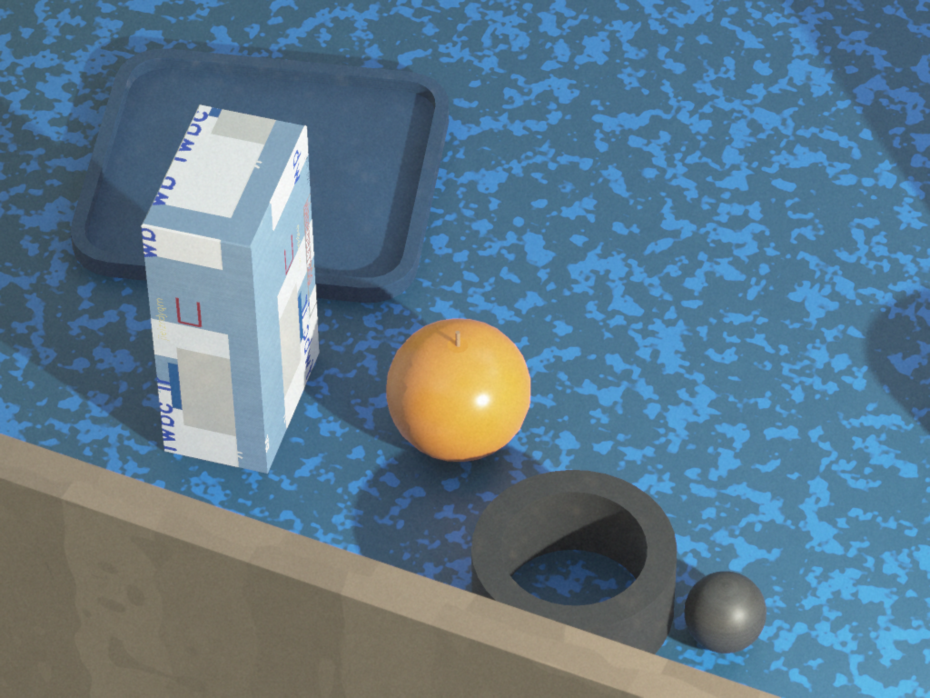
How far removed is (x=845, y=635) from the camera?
2.007 m

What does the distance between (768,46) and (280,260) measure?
1.401 feet

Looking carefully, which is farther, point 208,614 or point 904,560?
point 904,560

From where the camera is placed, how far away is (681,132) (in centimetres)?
225.9

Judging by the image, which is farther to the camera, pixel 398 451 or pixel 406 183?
pixel 406 183

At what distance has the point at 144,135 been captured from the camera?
88.85 inches

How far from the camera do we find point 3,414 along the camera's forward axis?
2.115m

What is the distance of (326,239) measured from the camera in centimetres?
219.9

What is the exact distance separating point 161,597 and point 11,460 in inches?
3.11

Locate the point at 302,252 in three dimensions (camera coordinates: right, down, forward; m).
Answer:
(-0.087, -0.052, 2.059)

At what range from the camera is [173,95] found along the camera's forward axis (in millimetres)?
2279

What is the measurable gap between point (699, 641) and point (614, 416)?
175mm

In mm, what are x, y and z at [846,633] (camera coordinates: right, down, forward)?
(200, 149, 2007)

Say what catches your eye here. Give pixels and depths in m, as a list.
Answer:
- ball [725, 612]: 1.969 m
- box [232, 287]: 1.979 m

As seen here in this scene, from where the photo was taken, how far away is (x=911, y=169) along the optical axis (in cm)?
223.7

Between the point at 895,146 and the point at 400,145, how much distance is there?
29.0 centimetres

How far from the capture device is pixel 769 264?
2.187 meters
